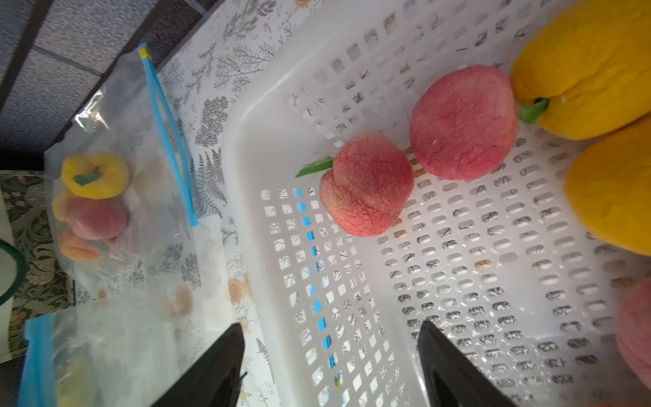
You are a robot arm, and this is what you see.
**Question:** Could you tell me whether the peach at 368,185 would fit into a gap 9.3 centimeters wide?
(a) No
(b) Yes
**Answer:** b

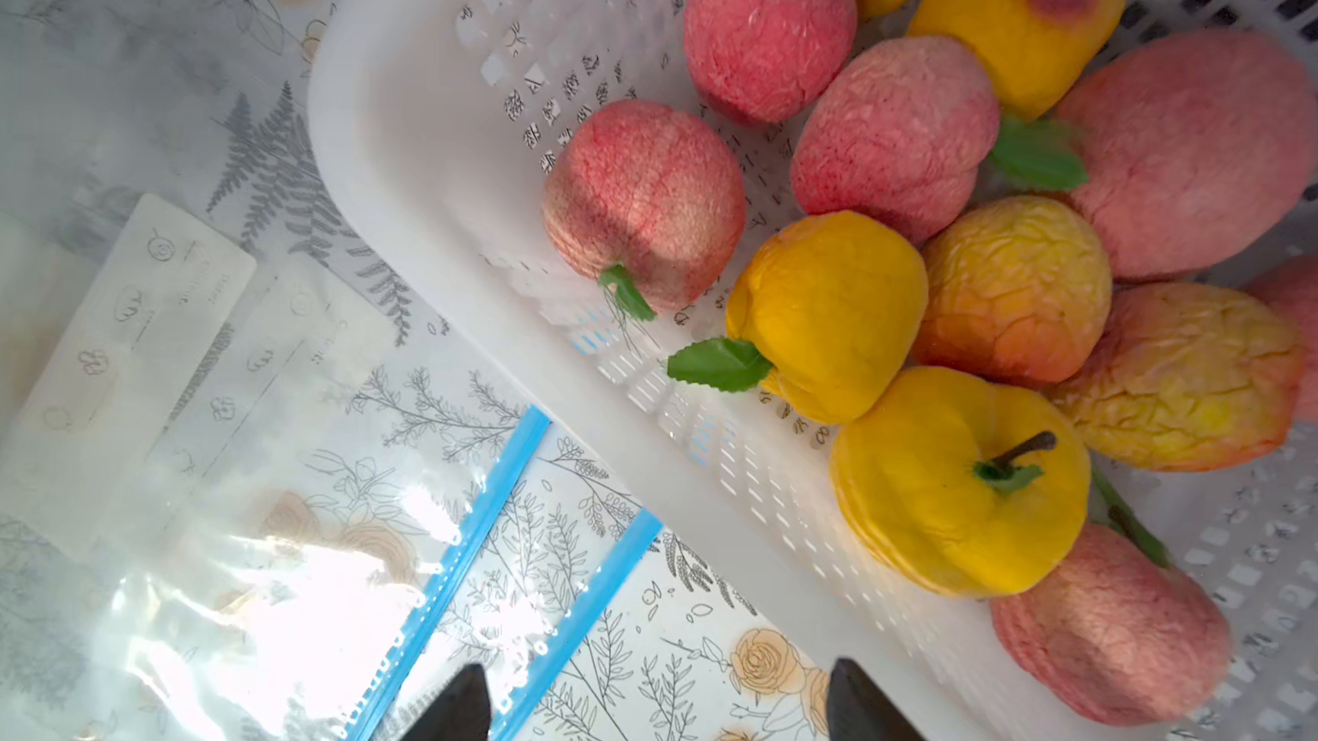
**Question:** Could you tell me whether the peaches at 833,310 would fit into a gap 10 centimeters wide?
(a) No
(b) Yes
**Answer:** b

